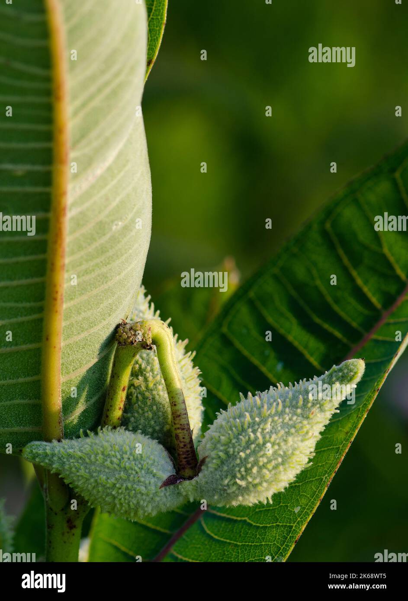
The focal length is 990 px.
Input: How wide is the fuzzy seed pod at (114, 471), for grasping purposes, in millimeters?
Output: It measures about 32 millimeters.
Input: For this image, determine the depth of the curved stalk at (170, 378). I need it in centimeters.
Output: That's 38.6 centimeters.
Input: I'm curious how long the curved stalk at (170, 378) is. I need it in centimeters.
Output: I'd put the curved stalk at (170, 378) at 6.5 centimeters.
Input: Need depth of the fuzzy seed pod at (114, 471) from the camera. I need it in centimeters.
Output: About 37.2 centimeters from the camera.
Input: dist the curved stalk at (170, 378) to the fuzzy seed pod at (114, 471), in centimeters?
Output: Estimated: 4.2 centimeters.
